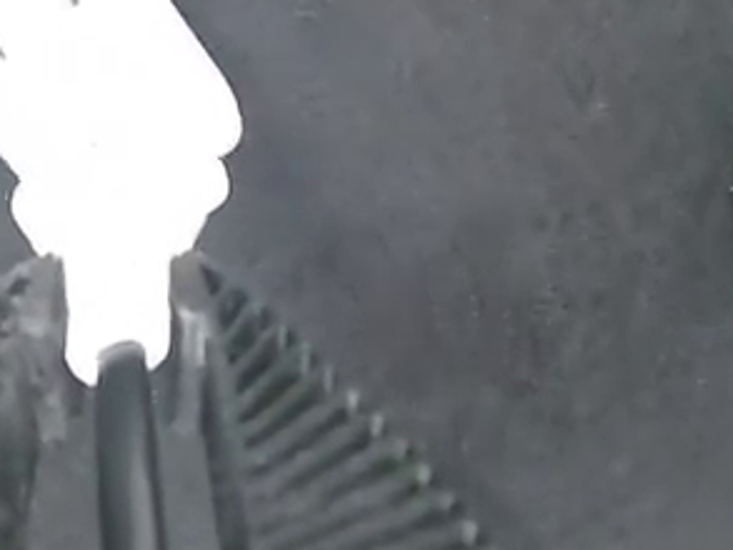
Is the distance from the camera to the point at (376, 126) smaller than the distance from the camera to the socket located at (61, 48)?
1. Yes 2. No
2.
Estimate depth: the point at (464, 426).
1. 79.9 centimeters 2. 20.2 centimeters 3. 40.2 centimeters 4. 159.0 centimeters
2.
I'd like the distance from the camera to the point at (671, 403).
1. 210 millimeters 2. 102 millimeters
1.
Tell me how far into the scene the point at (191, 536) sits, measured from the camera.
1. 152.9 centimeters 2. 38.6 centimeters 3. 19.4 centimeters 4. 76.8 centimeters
3.
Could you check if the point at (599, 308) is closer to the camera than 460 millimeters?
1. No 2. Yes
2.
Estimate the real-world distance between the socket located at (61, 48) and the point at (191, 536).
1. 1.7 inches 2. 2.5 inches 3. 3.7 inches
3.
